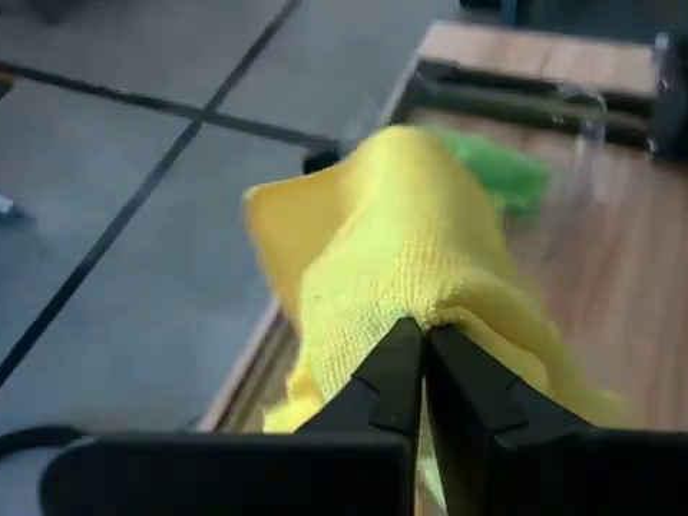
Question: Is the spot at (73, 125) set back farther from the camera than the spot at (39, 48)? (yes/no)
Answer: No

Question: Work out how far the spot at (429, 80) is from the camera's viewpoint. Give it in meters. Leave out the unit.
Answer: 0.66

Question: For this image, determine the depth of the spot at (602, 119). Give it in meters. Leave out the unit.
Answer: 0.56

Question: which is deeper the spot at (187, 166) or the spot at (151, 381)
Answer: spot at (187, 166)

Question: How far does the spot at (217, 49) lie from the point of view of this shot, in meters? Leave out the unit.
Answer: 2.47

